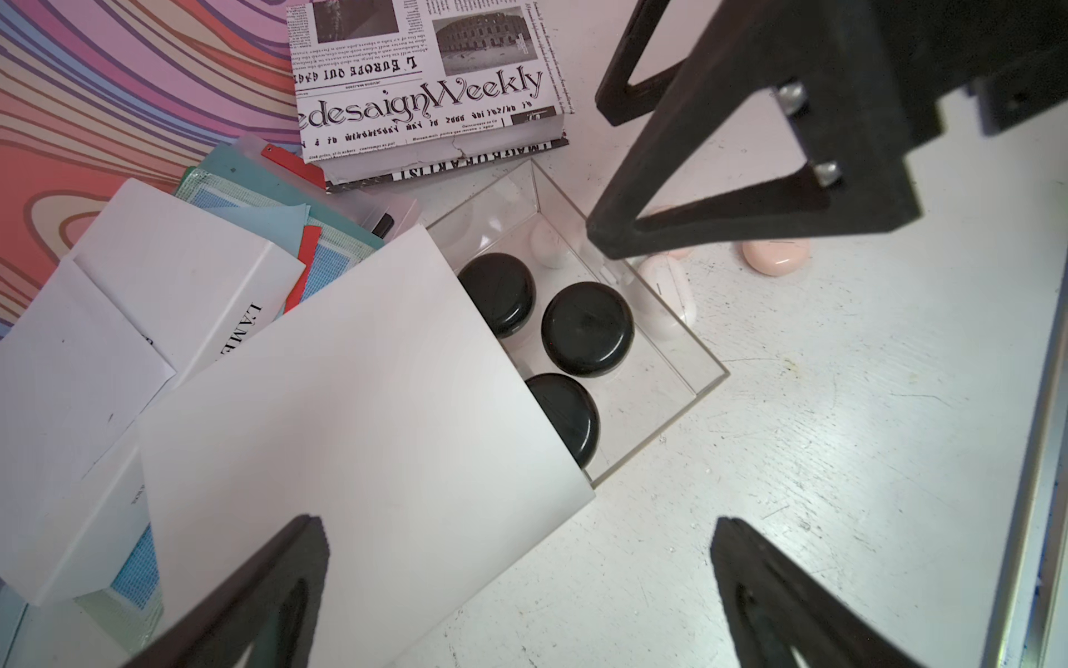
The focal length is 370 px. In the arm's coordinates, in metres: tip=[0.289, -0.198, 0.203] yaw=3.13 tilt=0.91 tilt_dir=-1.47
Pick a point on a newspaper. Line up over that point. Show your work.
Newspaper: at (406, 70)
Where the gripper would land: (554, 530)
Error right in the image ≈ -0.141 m
Error up in the image ≈ 0.369 m
Image right, in the arm's axes = (cos(yaw), sin(yaw)) = (cos(3.13), sin(3.13)) = (-1.000, 0.012)
Image up, in the arm's axes = (-sin(yaw), cos(yaw)) = (-0.012, -1.000)
Move = error right × image right + error up × image up = -0.141 × (-1.000, 0.012) + 0.369 × (-0.012, -1.000) = (0.137, -0.371) m
Goal = tip + move = (0.289, -0.198) + (0.137, -0.371) = (0.426, -0.569) m
Length of the move = √(0.137² + (-0.371)²) = 0.395 m
Lined up before moving (within 0.02 m)? 0.395 ≥ 0.02, so no
